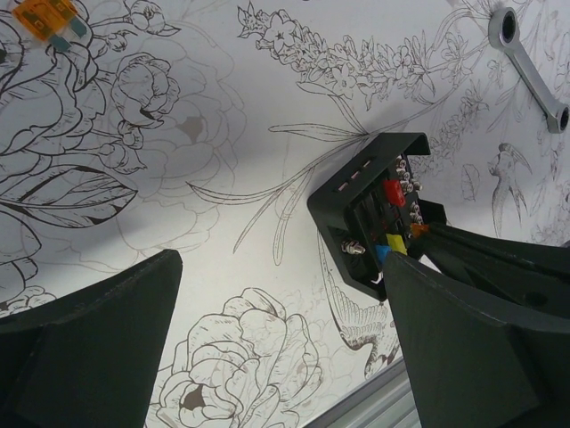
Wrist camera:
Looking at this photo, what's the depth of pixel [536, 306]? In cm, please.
16.8cm

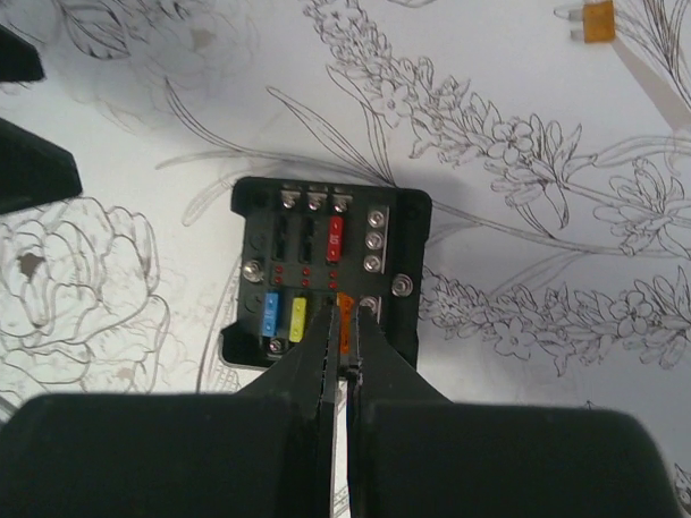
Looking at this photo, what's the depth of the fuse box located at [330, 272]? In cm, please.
20.1cm

